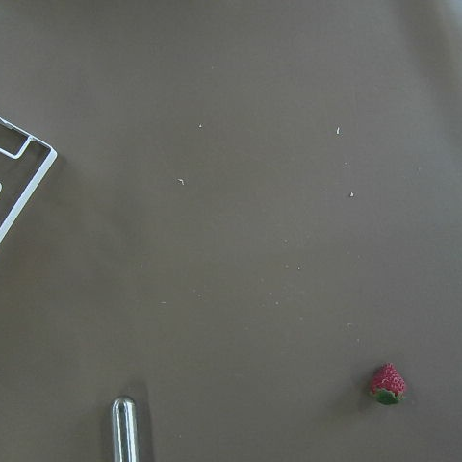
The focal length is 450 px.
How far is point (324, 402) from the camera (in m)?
0.431
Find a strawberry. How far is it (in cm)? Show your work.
Location: (387, 385)
Edge pixels: (376, 399), (399, 375)
Apparent size = sqrt((399 - 376)**2 + (399 - 375)**2) = 33 px
Physical size ~ 3.2 cm
Distance = focal length * physical size / apparent size = 450 * 3.2 / 33 = 43.6 cm
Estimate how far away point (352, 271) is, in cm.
45.5
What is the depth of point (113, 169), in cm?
45.5
